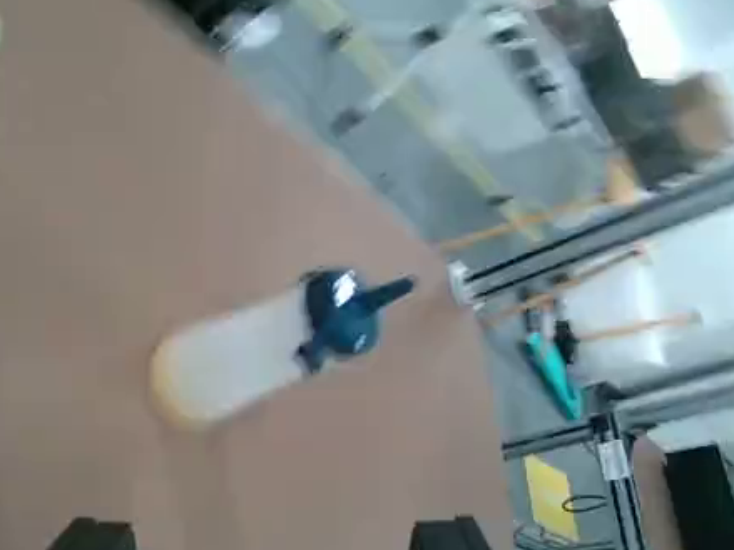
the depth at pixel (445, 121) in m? 3.26 m
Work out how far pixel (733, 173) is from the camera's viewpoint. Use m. 0.78 m
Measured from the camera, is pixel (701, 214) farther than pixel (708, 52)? No
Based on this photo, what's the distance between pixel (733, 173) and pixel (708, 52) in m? 4.38 m
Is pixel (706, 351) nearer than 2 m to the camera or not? No
